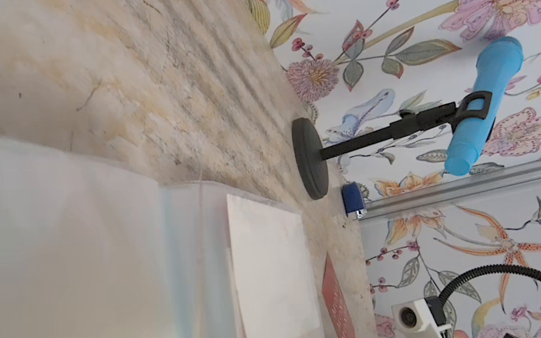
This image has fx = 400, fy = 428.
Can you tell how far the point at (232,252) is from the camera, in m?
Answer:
0.233
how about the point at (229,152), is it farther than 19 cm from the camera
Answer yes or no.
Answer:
Yes
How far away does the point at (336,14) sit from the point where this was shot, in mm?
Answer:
548
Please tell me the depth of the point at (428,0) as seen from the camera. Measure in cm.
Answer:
55.1
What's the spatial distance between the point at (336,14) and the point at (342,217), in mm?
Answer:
347
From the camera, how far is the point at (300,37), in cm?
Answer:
56.8
